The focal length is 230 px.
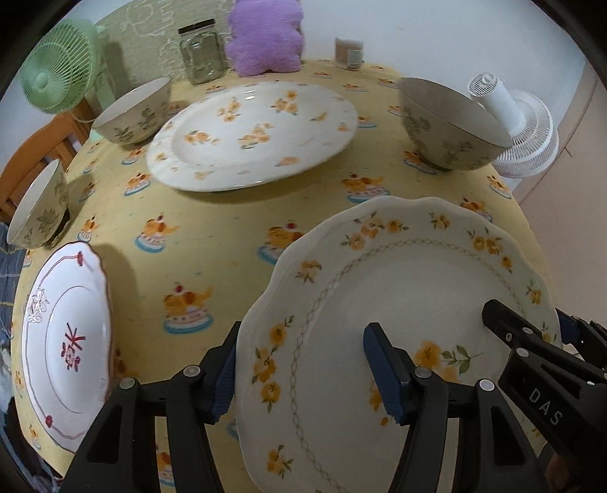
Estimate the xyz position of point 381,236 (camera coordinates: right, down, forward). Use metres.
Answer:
(0.044, -0.017, 0.133)

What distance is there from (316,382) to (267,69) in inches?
18.69

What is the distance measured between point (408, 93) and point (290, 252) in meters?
0.203

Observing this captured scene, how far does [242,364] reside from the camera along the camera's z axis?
0.293ft

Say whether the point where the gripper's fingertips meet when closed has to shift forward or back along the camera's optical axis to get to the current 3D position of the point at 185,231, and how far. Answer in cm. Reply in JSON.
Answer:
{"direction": "forward", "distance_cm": 3.4}

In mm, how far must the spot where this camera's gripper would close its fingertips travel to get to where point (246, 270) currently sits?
53

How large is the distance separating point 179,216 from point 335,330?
152mm

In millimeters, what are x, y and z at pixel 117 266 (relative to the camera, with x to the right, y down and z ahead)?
(-162, 1, 152)

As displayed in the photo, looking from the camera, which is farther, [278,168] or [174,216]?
[174,216]

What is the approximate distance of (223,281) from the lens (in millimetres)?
147

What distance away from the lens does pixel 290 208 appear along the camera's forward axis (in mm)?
172

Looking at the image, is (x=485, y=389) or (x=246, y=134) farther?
(x=246, y=134)

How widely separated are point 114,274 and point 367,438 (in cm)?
21.8

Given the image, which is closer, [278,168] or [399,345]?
[399,345]

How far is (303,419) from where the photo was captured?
0.313 ft

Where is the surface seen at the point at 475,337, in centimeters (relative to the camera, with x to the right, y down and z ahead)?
(11.0, 4.7, 11.7)

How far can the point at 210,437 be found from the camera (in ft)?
0.338

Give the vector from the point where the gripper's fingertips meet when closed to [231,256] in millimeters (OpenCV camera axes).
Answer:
(-51, -41, 24)

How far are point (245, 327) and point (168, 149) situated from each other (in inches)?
7.11

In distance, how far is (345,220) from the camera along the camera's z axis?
124 mm

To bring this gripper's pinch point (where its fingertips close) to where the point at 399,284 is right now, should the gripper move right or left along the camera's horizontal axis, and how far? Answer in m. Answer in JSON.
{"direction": "right", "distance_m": 0.056}

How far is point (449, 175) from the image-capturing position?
197mm

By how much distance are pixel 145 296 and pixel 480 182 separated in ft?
1.115

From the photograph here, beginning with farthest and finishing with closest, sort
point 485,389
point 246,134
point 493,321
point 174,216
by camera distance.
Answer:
point 246,134
point 174,216
point 493,321
point 485,389

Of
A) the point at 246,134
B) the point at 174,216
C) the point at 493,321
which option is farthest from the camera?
the point at 246,134

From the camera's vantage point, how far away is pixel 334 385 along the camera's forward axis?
0.108 meters

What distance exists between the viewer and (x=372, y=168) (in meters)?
0.193
